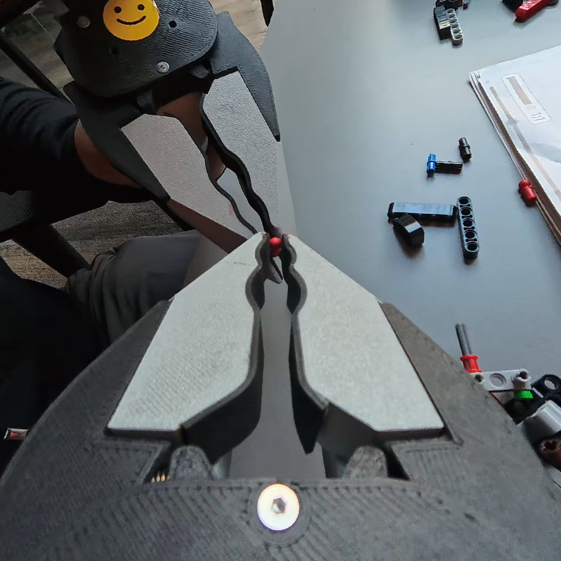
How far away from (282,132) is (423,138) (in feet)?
0.390

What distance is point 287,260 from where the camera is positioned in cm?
12.2

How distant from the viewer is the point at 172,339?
84mm

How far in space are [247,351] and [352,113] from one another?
26.2 cm

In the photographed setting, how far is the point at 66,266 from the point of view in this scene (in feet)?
1.760

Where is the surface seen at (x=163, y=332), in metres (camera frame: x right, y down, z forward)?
(-0.029, 0.013, 0.086)

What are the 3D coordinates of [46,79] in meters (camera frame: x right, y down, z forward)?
(-0.434, -0.373, 0.622)

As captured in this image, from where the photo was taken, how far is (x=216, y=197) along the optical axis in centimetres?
15.8

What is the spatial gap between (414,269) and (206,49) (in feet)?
0.522

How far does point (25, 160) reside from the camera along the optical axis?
0.314 metres

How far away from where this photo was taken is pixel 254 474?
0.181 metres

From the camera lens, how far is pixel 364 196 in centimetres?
23.9

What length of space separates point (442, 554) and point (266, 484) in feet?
0.081

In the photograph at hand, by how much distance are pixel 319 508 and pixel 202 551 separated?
0.017 metres

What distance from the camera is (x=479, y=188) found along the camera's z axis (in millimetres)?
213

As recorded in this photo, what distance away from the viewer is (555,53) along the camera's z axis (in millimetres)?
238

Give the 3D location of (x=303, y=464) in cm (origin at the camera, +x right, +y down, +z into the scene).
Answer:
(1.1, 9.1, 17.6)
